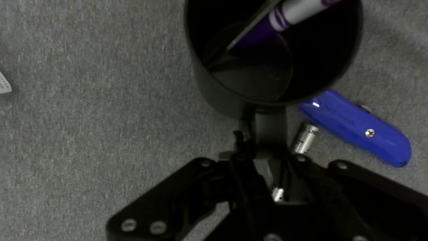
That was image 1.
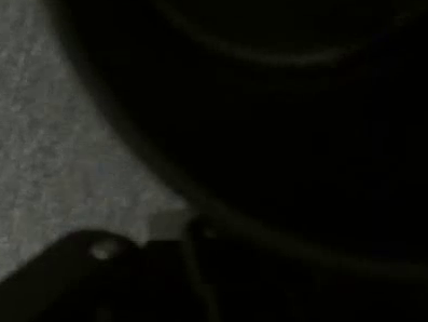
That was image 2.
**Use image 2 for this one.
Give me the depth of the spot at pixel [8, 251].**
That's 24.0 cm.

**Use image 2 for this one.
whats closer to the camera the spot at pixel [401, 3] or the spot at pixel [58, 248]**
I'd say the spot at pixel [58, 248].

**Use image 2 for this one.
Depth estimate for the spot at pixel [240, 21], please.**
16.1 cm.

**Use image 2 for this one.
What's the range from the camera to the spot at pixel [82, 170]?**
Approximately 23.5 cm.

